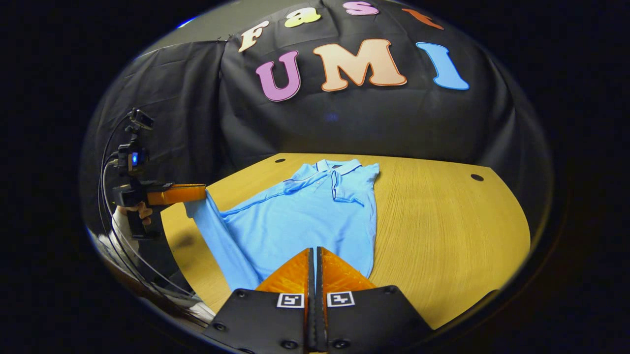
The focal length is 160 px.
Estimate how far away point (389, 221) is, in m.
0.266
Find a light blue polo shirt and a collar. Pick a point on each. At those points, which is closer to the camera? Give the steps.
Light blue polo shirt: pixel (313, 212), depth ≈ 33.0 cm
Collar: pixel (325, 165), depth ≈ 57.1 cm
Depths: 33.0 < 57.1
Closer: light blue polo shirt
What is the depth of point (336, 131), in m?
0.660
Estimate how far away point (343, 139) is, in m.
0.670
